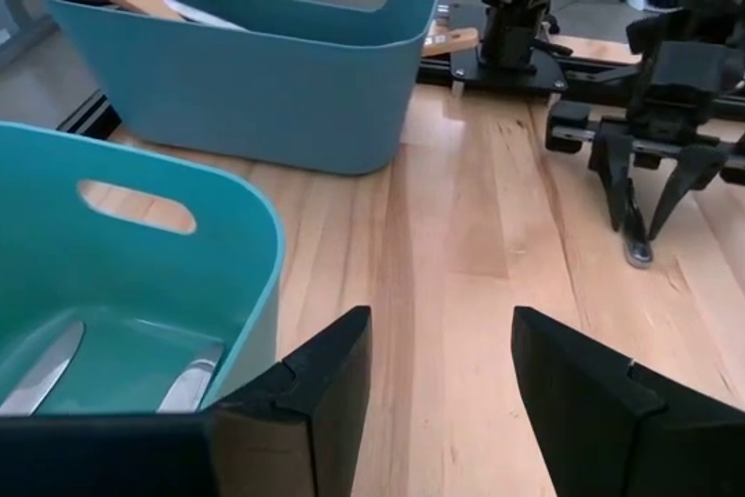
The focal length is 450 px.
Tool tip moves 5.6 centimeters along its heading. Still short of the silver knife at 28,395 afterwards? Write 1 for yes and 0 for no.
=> 1
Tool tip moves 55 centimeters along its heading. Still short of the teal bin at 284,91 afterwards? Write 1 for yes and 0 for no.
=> 0
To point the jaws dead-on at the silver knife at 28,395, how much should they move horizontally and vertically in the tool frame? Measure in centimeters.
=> The in-plane displacement from the gripper axis to the silver knife at 28,395 amounts to 20.2 centimeters left and 9.0 centimeters down.
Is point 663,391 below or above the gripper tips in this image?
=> Point 663,391 appears below the gripper tips in the image.
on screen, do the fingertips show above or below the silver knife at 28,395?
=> The fingertips appear above the silver knife at 28,395 in the picture.
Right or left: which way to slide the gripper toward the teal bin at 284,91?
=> Going by the photo, left.
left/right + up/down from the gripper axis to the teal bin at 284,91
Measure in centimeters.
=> The sideways and vertical offset from the gripper's axis to the teal bin at 284,91 is 9.3 centimeters left and 5.5 centimeters up.
